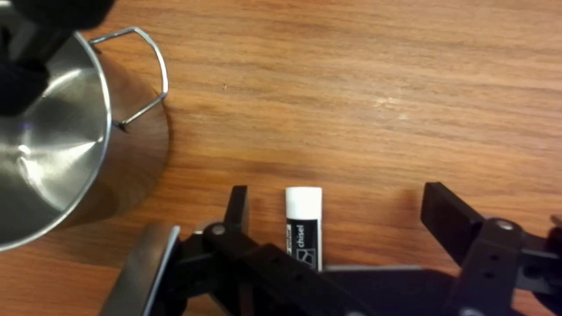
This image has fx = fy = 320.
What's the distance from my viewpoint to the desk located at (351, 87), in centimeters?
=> 18.3
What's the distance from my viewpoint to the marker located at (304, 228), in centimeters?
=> 16.8
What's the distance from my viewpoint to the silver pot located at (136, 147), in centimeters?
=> 14.5
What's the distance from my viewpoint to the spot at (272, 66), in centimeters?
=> 18.6
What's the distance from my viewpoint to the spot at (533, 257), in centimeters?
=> 10.3
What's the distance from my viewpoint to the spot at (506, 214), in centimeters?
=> 17.5
